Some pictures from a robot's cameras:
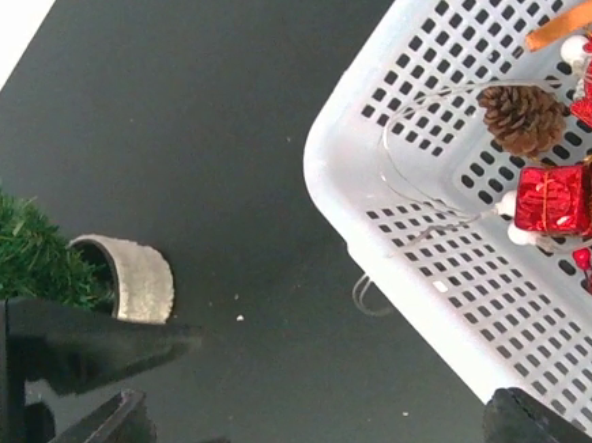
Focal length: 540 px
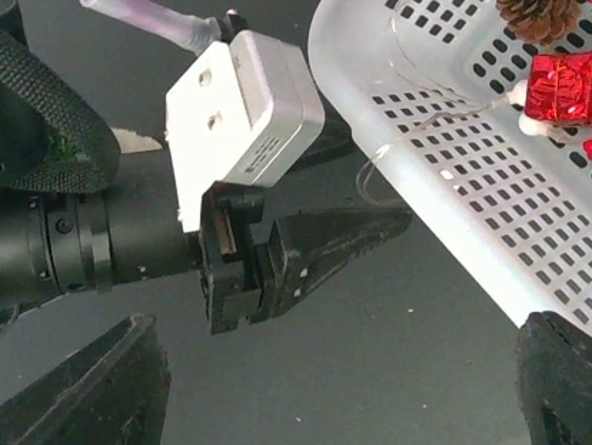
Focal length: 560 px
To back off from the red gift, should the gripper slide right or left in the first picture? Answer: Left.
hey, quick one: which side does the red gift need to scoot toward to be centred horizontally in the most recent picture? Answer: Left.
